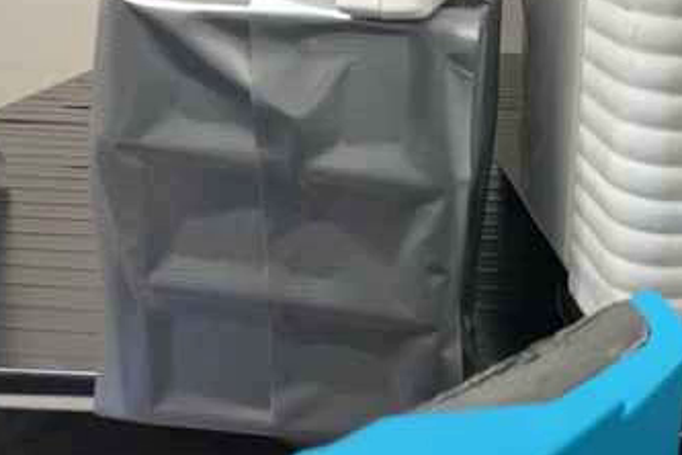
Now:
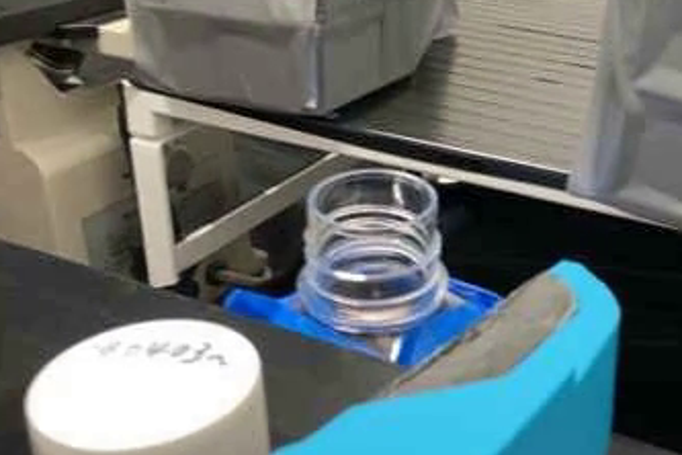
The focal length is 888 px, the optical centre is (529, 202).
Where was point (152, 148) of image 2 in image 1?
out of view
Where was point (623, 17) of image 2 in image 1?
[114, 204]
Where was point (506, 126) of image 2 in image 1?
[43, 316]
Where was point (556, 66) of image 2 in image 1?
hidden
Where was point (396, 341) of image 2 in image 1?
out of view
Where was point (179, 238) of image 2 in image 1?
out of view
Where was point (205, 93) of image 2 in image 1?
out of view
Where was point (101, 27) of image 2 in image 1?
out of view
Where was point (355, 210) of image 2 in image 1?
out of view
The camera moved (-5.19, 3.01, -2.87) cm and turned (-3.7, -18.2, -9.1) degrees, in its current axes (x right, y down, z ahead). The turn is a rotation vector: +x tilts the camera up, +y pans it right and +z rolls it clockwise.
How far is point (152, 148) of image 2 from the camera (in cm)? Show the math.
In image 1: out of view, so can't triangulate
Estimated depth ≈ 39.3 cm
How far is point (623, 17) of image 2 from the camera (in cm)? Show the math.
In image 1: (114, 204)
Lens distortion: small
Without the rotation = (114, 204) rotated by (3.7, 18.2, 9.1) degrees = (429, 110)
Parallax in x = 429 − 623 = -194 px
Pixels from centre = 429 − 529 = -100 px
Depth = (focal length × move right − pixels from centre × move ahead) ÷ parallax = (888 × (-5.19) − (-100) × (-2.87)) ÷ (-194) = (-4608.72 − 287) ÷ (-194) = -4895.72 ÷ (-194) = 25.2 cm
